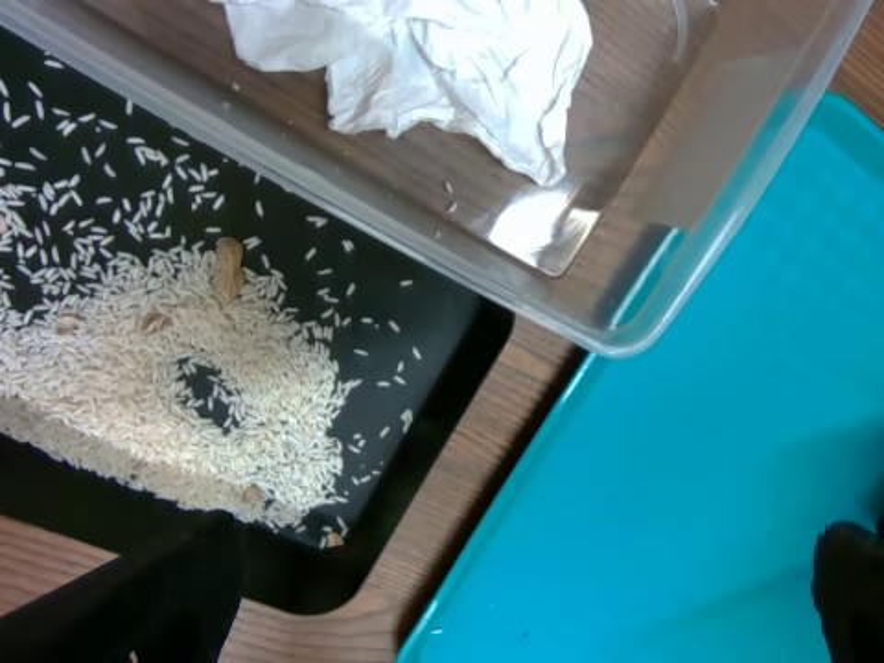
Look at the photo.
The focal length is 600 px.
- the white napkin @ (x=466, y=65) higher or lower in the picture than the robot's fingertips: Higher
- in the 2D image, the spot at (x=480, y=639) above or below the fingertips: Below
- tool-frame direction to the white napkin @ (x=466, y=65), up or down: Up
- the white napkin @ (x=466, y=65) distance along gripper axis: 21.7 cm
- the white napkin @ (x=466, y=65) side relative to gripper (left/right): Left
